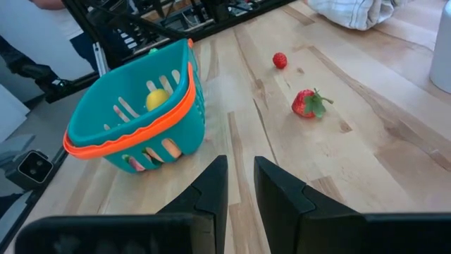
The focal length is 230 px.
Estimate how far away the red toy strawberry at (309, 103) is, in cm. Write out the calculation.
Actual size ~ 3.6 cm
Edge pixels: (297, 95), (323, 113)
Size in the image = sqrt((323 - 297)**2 + (113 - 95)**2) = 32 px
Distance from the camera = focal length * actual size / size in the image = 230 * 3.6 / 32 = 25.9 cm
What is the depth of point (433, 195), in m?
0.175
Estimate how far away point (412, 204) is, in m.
0.174
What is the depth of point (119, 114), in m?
0.395
